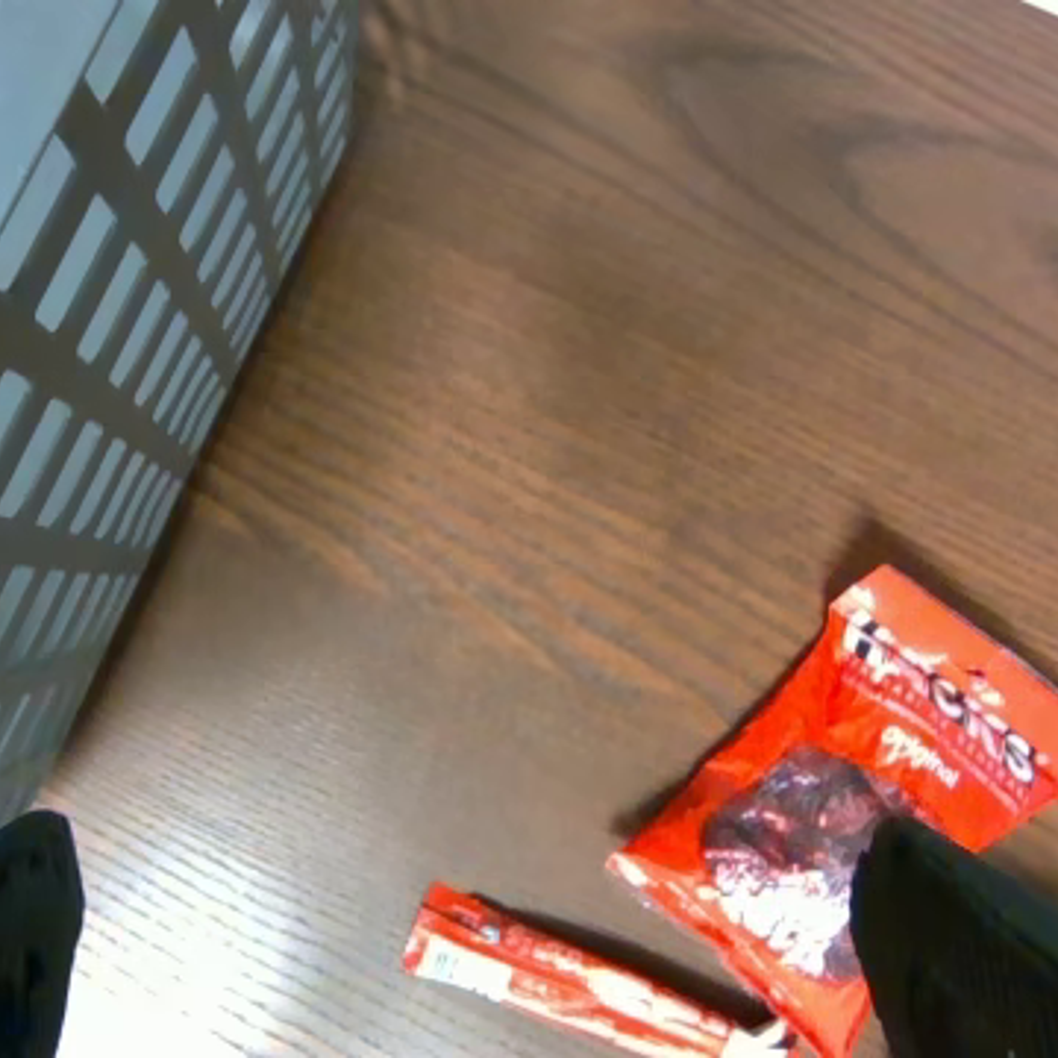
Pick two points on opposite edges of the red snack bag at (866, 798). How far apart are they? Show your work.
Actual size ≈ 15.4 cm
Endpoints: (726, 959), (998, 647)
Size in pixels = √((998 - 726)² + (959 - 647)²) = 414 px
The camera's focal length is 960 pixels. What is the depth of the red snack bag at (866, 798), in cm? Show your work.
Distance = focal length · actual size / size in pixels = 960 · 15.4 / 414 = 35.7 cm
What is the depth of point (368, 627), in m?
0.38
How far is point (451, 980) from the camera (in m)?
0.36
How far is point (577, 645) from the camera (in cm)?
38.0
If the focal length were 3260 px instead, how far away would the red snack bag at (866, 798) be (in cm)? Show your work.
Distance = focal length · actual size / size in pixels = 3260 · 15.4 / 414 = 121.3 cm
